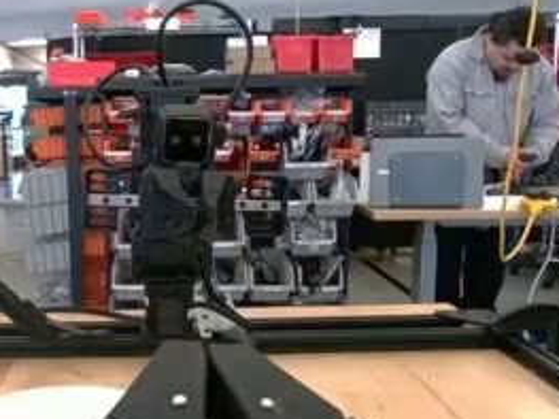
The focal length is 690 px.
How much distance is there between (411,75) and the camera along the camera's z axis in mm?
4793

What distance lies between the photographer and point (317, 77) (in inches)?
92.56

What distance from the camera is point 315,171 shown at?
2326 millimetres

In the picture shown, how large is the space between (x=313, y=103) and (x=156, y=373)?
7.677ft

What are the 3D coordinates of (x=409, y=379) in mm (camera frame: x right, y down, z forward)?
(121, 167, 702)

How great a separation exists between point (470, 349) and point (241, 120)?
1.606 m

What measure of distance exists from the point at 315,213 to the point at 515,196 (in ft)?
2.105

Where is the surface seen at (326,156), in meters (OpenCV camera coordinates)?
(0.140, -0.177, 2.393)

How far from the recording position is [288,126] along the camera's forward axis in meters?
2.350

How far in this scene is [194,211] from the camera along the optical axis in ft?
2.010

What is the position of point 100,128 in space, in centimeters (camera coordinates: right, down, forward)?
(-65.0, -29.5, 242.6)

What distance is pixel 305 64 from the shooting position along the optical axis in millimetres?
2422

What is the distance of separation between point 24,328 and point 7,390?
10.0cm

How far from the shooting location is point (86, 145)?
2428 mm

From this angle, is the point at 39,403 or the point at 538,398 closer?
the point at 39,403

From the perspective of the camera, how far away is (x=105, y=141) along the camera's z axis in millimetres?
2399

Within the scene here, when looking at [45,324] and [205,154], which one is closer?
[205,154]

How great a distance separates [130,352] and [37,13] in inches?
189.01

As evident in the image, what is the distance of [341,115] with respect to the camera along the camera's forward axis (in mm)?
2409

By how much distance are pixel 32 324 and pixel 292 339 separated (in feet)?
0.954
